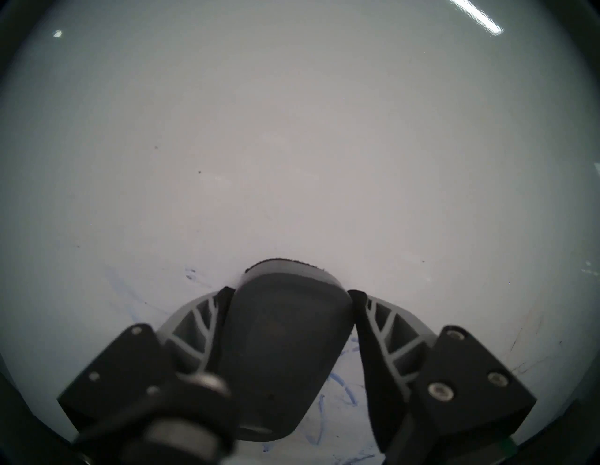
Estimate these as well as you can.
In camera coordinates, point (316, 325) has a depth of 10.4 centimeters.
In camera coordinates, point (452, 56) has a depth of 8.6 centimeters.
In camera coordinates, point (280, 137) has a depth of 9.0 centimeters.
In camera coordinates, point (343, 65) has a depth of 8.4 centimeters.
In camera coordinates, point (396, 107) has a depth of 9.1 centimeters.
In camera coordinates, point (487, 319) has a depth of 13.5 centimeters.
